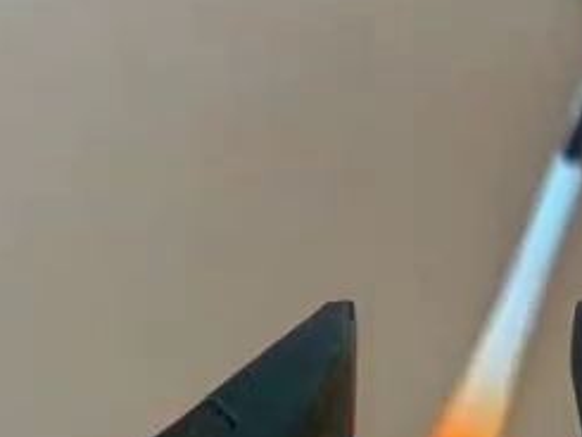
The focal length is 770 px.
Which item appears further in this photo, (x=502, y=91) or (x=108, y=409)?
(x=108, y=409)

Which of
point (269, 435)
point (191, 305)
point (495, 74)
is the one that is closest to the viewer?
point (269, 435)

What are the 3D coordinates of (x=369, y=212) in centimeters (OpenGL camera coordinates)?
(1.6, 0.1, -15.3)

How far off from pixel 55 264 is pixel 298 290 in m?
0.060

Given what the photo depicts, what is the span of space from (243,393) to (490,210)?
0.264ft

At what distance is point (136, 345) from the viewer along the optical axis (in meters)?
0.188

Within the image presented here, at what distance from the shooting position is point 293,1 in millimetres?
145

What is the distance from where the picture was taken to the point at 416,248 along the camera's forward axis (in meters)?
0.151

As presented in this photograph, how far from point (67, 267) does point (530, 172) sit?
0.357 ft

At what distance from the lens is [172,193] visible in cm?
17.0

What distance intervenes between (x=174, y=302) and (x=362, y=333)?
0.145 ft

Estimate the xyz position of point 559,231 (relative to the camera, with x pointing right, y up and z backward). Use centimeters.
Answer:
(5.0, -0.2, -13.8)

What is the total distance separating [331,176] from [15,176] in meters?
0.076

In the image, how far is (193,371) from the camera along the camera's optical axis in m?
0.184

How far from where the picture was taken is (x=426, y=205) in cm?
14.8

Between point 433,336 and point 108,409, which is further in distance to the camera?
point 108,409

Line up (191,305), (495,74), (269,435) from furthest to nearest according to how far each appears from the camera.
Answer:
(191,305), (495,74), (269,435)

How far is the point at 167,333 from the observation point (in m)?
0.183

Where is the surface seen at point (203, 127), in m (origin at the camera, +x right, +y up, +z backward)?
(-0.017, 0.019, -0.161)

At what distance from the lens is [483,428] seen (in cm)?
16.0

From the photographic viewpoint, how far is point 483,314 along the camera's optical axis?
151 mm

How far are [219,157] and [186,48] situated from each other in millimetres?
23
